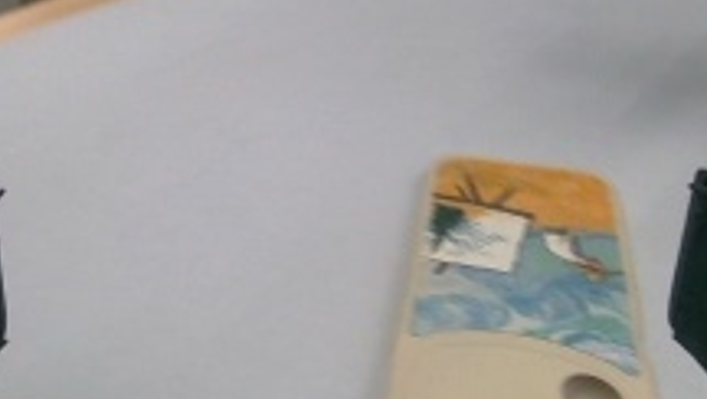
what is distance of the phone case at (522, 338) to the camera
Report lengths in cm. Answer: Approximately 25.1 cm.
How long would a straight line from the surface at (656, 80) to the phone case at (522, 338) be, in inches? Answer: Approximately 9.6 in.
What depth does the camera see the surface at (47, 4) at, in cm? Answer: Approximately 55.2 cm.
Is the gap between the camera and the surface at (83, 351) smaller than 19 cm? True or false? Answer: False.
